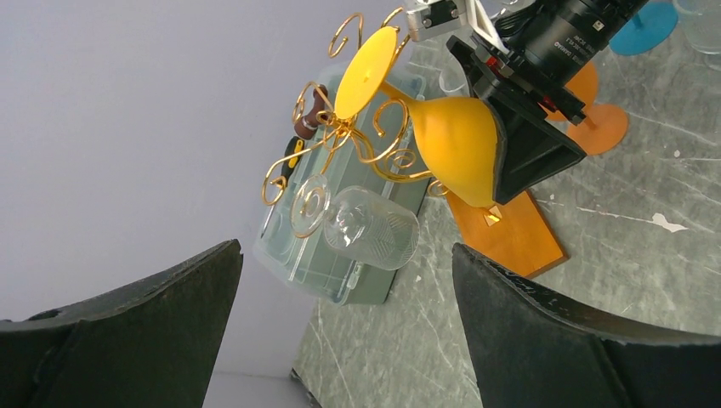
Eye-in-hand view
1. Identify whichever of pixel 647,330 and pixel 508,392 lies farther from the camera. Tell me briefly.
Pixel 508,392, I'd say.
